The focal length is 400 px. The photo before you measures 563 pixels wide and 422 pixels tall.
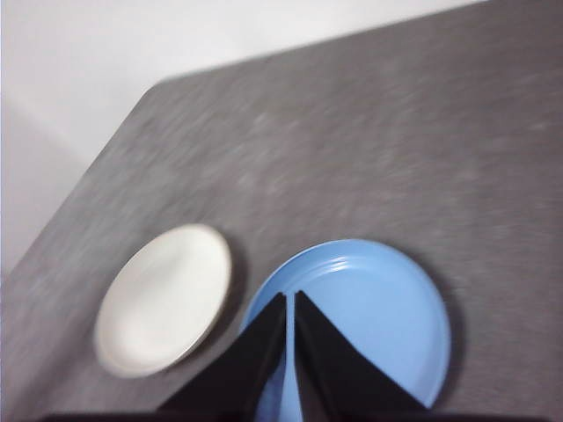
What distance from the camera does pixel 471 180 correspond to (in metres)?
0.420

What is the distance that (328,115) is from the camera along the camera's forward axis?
59.7 cm

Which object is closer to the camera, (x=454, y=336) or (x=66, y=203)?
(x=454, y=336)

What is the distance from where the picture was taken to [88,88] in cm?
109.2

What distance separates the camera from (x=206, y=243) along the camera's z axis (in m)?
0.524

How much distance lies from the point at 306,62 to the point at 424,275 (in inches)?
19.55

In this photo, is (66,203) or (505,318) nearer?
(505,318)

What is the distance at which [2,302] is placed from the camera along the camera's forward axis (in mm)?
690

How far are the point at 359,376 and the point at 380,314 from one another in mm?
314

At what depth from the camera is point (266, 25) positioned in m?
0.750

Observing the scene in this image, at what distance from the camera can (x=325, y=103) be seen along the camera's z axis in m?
0.617

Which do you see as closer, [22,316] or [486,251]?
[486,251]

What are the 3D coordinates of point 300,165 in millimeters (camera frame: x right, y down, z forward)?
(17, -62, 557)

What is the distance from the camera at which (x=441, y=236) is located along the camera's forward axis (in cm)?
39.8

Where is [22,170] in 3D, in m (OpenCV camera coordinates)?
(-0.902, -0.132, 1.350)

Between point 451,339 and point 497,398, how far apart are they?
0.054 metres

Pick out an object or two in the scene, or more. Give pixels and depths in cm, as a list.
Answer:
- blue plate [369,308]: 38.2 cm

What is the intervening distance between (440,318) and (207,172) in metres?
0.439
